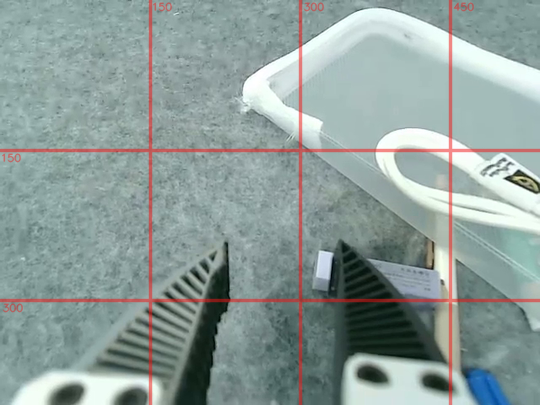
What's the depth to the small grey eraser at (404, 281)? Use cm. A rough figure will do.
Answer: 17
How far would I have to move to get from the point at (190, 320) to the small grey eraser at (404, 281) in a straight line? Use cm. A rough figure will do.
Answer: 11
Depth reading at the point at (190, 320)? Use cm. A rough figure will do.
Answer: 9
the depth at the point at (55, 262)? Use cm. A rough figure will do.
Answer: 20
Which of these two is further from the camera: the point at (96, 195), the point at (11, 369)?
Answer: point at (96, 195)
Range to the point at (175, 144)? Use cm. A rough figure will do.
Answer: 22
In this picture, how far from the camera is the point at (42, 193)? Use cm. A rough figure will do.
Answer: 21
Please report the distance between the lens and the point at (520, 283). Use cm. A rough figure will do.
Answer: 18
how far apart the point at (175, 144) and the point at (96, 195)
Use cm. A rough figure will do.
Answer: 5
